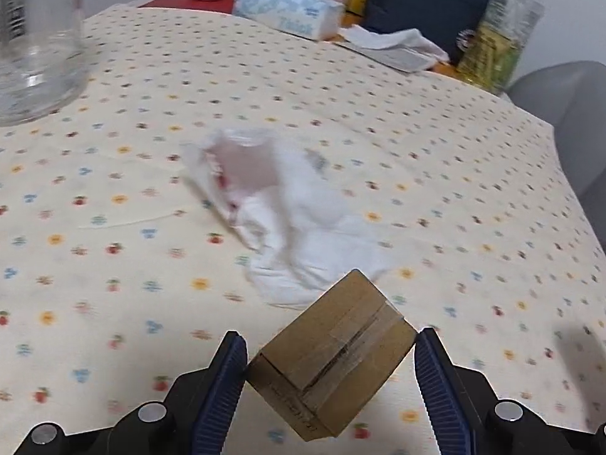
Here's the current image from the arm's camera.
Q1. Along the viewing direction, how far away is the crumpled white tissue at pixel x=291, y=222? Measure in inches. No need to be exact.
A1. 7 inches

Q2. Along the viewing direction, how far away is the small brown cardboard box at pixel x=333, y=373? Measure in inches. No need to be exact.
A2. 4 inches

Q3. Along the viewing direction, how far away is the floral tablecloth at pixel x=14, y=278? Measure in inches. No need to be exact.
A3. 6 inches

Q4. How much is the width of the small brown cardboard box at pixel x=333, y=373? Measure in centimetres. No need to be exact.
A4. 3 centimetres

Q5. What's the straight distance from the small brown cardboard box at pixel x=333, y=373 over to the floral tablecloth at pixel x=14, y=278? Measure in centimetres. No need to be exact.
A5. 17 centimetres

